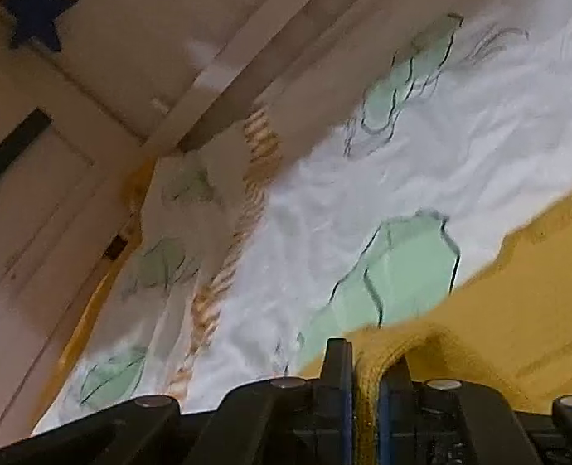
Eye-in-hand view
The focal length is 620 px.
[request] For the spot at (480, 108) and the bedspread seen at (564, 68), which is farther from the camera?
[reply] the spot at (480, 108)
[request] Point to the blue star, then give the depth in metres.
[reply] (39, 6), 1.44 m
